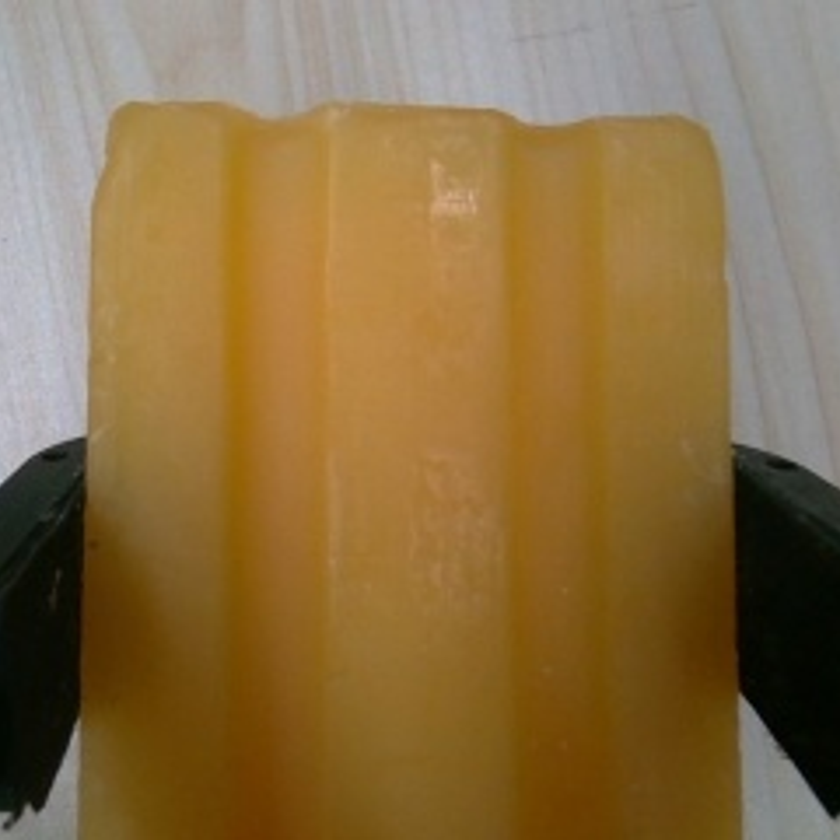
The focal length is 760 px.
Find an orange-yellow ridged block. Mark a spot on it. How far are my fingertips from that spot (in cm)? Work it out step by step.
Where the fingertips would meet: at (387, 463), depth ≈ 11.2 cm
Orange-yellow ridged block: at (407, 656), depth ≈ 7.2 cm
Forward = object depth − fingertip depth = 7.2 − 11.2 = -4.0 cm
Right of the fingertips ≈ -0.1 cm
Down from the fingertips ≈ 1.6 cm
Distance = √(forward² + right² + down²) = √((-4.0)² + (-0.1)² + 1.6²) = 4.3 cm
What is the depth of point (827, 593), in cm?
7.0
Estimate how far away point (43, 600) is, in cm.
7.1
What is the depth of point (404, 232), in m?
0.075
